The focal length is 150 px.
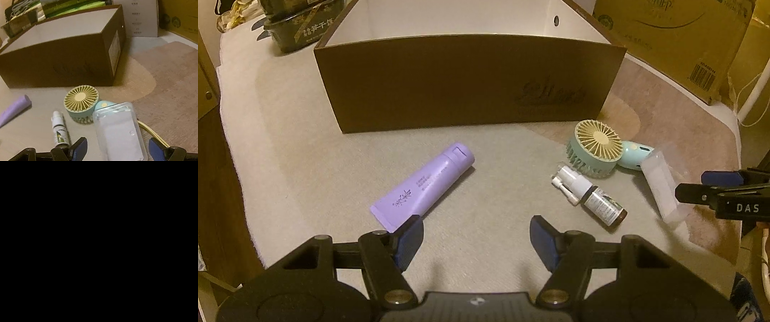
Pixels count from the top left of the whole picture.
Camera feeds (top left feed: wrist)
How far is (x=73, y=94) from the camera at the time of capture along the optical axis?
0.879 feet

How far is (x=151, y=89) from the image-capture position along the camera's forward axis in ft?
0.921

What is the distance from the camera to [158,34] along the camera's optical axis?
18.56 inches

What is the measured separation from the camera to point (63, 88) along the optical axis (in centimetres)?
34.6

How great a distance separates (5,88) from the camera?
0.438m

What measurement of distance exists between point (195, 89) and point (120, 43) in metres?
0.225

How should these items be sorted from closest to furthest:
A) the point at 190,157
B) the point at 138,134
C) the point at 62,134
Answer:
the point at 190,157 → the point at 138,134 → the point at 62,134

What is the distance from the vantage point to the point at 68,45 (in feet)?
0.884

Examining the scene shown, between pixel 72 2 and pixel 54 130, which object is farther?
pixel 72 2

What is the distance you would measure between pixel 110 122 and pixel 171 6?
0.436 m

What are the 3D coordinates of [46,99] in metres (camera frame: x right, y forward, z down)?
(-0.123, 0.333, 0.040)

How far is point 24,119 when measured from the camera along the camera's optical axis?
0.301 m

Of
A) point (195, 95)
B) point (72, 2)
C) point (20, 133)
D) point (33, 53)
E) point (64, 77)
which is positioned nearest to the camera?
point (195, 95)

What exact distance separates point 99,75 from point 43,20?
14.64 inches

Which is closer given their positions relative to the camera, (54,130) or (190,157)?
(190,157)

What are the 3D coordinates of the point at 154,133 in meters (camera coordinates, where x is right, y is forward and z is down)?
(0.081, 0.202, 0.077)

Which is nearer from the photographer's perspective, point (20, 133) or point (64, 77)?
point (20, 133)

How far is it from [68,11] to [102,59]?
501 mm

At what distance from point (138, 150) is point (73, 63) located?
20.1 centimetres

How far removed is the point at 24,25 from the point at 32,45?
47.0 cm

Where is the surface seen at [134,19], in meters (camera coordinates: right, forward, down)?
(0.106, 0.447, -0.198)

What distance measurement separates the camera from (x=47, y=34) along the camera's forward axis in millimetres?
550

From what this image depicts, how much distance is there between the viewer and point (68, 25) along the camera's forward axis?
506 millimetres
